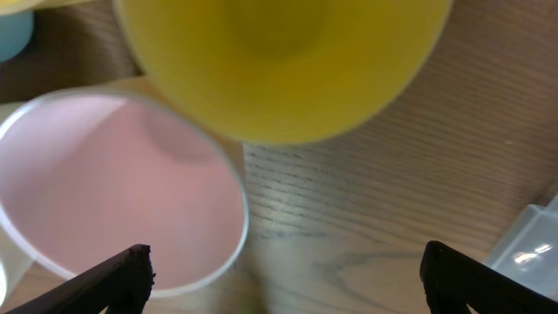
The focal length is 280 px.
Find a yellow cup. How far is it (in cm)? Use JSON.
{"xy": [280, 70], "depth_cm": 14.5}
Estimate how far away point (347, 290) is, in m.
0.237
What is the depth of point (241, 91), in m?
0.098
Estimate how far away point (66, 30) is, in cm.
13.9
